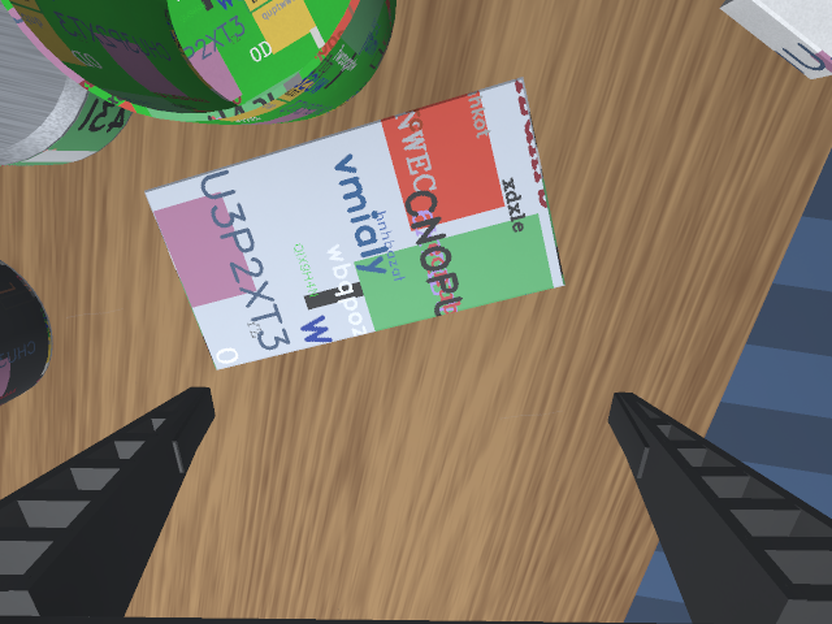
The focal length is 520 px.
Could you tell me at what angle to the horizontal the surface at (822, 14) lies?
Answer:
0 deg
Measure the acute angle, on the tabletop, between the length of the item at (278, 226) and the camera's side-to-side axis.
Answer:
15 deg
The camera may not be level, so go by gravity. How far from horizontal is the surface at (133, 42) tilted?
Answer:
86 deg
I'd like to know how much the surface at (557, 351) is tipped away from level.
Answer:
0 deg
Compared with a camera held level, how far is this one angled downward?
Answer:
73 deg
